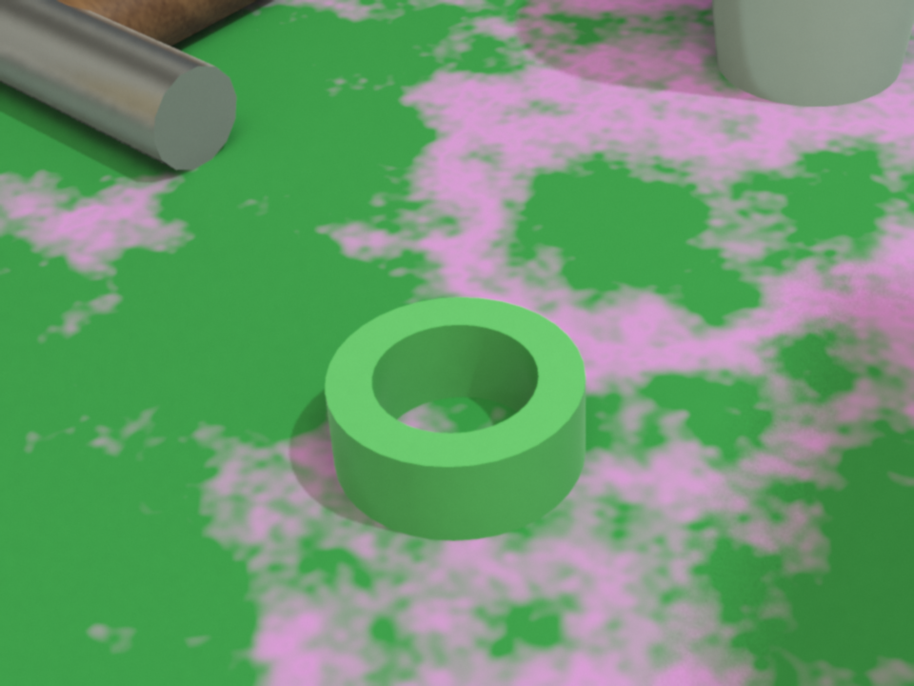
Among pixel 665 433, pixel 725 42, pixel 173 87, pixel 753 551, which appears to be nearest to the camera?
pixel 753 551

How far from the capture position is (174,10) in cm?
44.8

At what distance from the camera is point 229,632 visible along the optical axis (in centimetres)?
29.8

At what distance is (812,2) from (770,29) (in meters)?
0.014

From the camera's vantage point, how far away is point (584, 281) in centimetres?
37.3

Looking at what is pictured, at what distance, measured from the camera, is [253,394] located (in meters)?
0.348

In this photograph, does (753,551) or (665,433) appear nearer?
(753,551)

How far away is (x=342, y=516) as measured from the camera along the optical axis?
1.046ft

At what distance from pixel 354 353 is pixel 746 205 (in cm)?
11.5

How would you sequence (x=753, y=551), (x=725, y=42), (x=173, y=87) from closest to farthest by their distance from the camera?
(x=753, y=551) < (x=173, y=87) < (x=725, y=42)

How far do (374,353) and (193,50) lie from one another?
0.555 ft

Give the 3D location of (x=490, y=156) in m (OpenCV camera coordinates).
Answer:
(0.008, -0.046, 0.414)

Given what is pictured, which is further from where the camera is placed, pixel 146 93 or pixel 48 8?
pixel 48 8

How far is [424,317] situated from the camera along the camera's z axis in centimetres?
33.4

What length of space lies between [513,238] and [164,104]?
0.090 m

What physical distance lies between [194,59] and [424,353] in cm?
11.8

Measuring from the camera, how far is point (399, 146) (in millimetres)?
419

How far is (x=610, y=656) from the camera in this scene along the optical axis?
289mm

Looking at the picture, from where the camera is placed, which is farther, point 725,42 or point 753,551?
point 725,42

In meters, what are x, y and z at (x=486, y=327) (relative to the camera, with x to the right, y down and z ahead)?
(0.006, -0.003, 0.331)

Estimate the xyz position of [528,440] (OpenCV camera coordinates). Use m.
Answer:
(0.013, 0.018, 0.305)

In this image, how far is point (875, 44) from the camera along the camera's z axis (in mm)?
414

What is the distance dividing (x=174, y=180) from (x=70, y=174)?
27 millimetres
